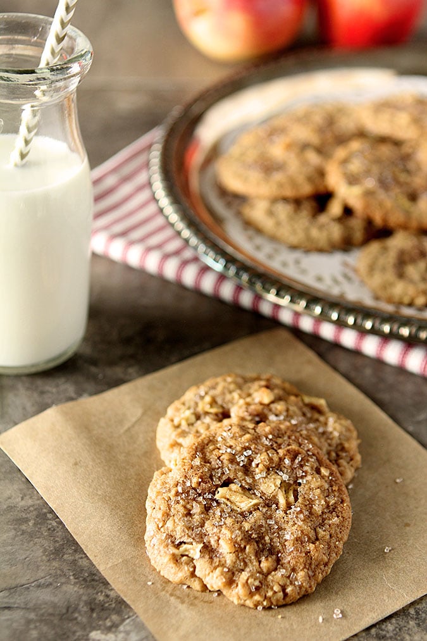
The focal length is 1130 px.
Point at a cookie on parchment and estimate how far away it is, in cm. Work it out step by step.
Position in the image: (248, 515)
Endpoints: (147, 515), (350, 513)
Size in pixels = √((350 - 147)² + (515 - 513)²) = 203 px
True size ≈ 7.3 cm
Depth = focal length × true size / size in pixels = 1130 × 7.3 / 203 = 40.6 cm
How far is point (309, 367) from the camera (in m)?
0.498
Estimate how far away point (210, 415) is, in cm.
44.9
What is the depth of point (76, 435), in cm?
45.2
